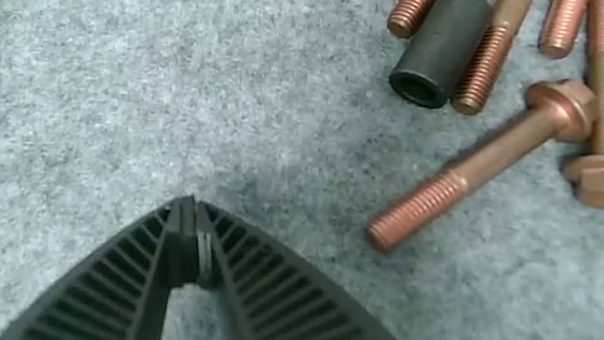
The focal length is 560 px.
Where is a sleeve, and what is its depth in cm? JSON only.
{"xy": [441, 47], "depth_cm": 16.1}
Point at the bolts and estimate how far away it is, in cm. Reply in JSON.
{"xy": [478, 170], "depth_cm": 15.4}
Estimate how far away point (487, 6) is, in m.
0.17
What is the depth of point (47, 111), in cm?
17.2
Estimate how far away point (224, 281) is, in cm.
10.0
